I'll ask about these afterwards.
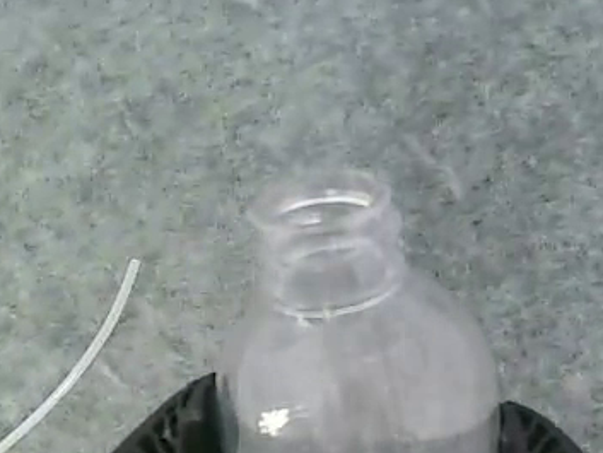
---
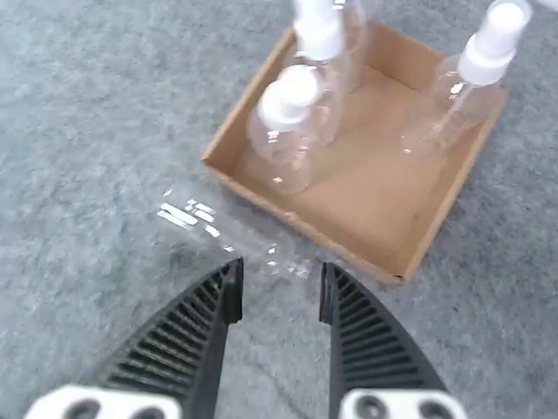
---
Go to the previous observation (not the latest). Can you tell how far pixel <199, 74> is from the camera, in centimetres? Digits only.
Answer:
28.9
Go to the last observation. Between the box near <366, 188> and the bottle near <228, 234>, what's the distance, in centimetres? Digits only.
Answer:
12.6
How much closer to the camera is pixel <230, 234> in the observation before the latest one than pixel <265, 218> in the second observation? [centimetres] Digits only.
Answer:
6.4
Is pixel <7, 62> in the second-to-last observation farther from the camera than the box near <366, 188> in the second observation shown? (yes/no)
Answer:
No.
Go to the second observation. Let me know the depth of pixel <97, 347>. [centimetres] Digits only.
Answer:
29.8
